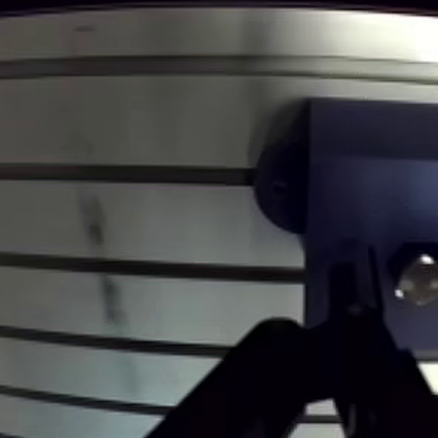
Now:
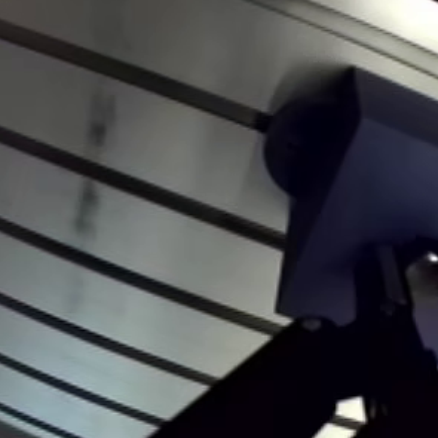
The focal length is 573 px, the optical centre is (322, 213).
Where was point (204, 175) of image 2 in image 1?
[206, 240]
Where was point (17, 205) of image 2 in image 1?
[55, 316]
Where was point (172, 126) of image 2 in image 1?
[162, 206]
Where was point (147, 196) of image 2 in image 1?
[164, 273]
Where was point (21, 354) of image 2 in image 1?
out of view
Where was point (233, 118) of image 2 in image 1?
[213, 180]
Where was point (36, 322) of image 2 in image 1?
[109, 412]
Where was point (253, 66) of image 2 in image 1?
[211, 129]
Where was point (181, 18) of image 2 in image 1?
[133, 109]
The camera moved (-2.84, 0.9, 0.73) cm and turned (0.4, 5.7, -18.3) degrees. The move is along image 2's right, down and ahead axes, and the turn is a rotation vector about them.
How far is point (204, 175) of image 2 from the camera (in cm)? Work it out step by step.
Match in image 1: (206, 240)
Lens distortion: small
Without the rotation = (206, 240) rotated by (-0.4, -5.7, 18.3) degrees = (143, 197)
Disparity in x = 143 - 204 = -61 px
Pixels from centre = 143 - 322 = -179 px
Depth = (focal length * move right - pixels from centre * move ahead) / disparity = (573 * (-2.84) - (-179) * 0.73) / (-61) = (-1627.32 - (-130.67)) / (-61) = -1496.65 / (-61) = 24.5 cm
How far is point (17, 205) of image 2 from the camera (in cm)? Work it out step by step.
Match in image 1: (55, 316)
Lens distortion: too large to triangulate
Estimated depth ~ 25.5 cm
